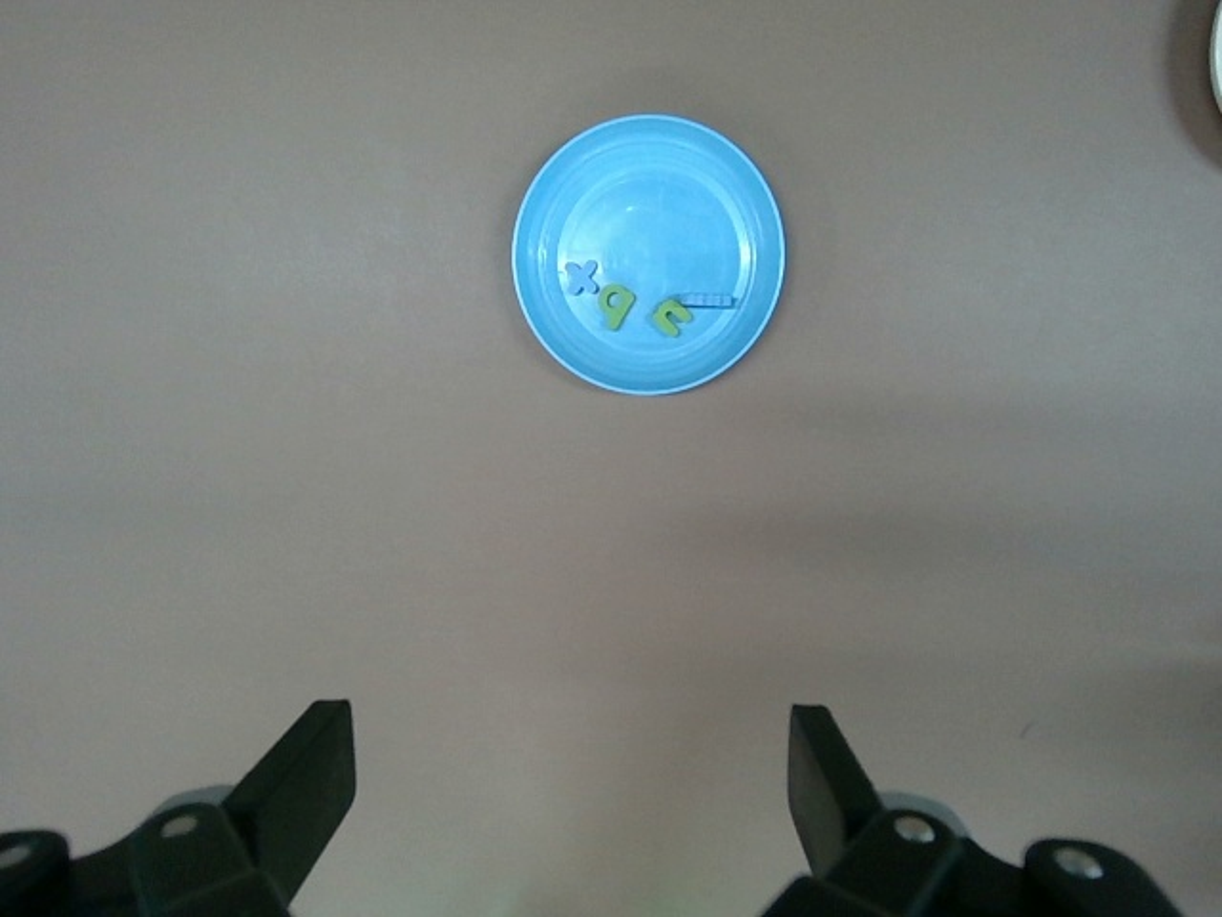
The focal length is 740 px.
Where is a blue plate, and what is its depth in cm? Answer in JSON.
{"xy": [646, 234], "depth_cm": 55.8}
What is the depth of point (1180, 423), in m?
0.58
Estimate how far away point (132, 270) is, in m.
0.58
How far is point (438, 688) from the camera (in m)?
0.64
